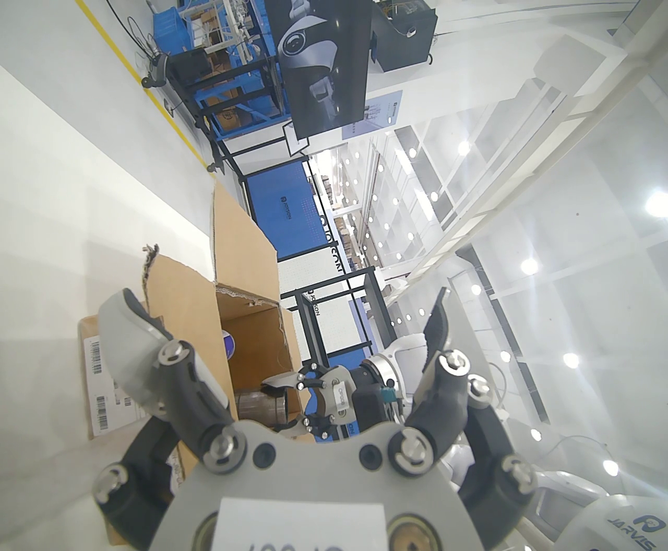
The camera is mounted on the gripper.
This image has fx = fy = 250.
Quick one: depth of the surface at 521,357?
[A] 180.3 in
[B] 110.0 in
A
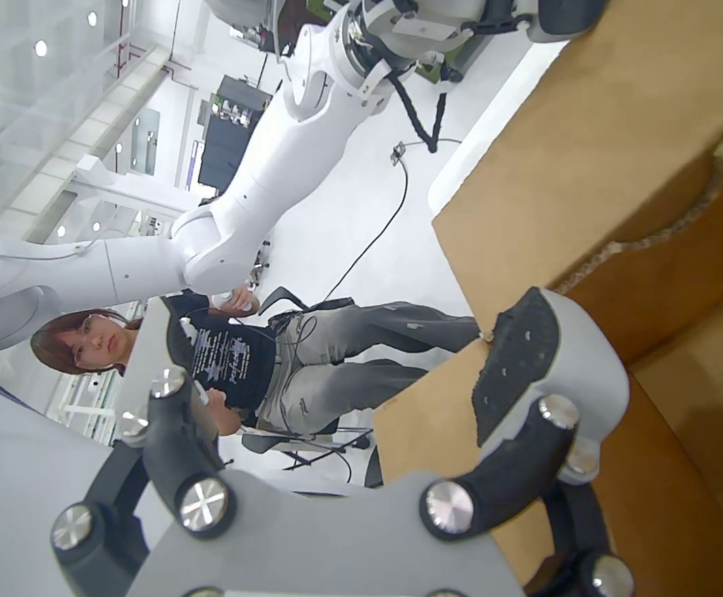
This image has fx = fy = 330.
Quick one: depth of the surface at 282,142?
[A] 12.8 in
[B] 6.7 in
A
